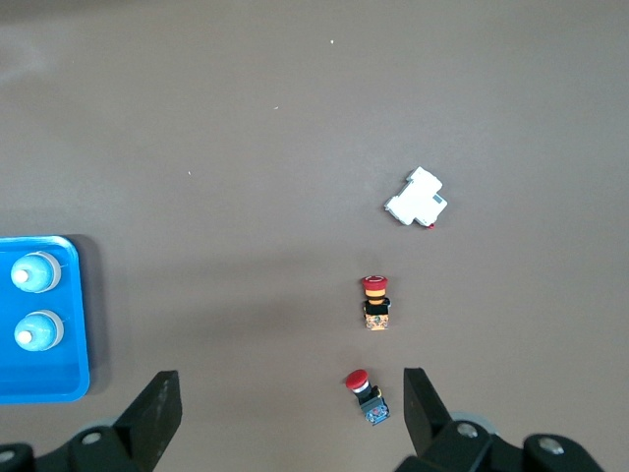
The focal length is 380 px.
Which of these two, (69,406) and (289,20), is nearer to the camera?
(289,20)

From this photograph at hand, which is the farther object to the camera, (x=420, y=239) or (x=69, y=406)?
(x=69, y=406)

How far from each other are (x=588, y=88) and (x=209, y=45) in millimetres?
568

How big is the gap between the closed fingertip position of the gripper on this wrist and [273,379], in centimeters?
48.0

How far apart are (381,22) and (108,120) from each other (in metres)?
0.44

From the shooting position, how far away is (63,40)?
0.58 m

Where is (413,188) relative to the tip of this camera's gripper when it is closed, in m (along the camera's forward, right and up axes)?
(0.381, 0.149, 0.130)

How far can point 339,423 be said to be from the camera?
611 mm

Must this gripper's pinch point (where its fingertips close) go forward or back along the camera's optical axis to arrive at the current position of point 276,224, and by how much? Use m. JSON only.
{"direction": "forward", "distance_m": 0.427}

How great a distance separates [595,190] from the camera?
566 mm

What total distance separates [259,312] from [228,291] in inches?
2.34

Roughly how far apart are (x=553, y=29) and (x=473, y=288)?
398 mm

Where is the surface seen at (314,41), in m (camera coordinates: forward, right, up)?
(0.567, -0.004, 0.293)

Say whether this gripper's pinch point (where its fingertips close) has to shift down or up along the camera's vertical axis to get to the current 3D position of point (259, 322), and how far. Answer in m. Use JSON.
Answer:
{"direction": "down", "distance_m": 0.074}

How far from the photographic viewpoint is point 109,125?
58.9cm

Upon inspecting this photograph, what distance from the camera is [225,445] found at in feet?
2.04

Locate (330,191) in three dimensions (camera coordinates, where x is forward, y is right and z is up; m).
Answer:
(0.584, 0.021, 0.071)

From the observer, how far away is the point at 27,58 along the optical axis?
58.6cm

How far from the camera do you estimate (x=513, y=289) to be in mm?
583

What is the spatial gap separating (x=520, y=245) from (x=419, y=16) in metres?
0.38

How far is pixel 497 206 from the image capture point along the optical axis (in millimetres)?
575

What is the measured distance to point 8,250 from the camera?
1.985 feet

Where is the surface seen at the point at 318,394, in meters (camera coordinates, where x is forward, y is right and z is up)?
(0.609, 0.004, -0.252)

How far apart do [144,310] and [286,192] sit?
297 millimetres
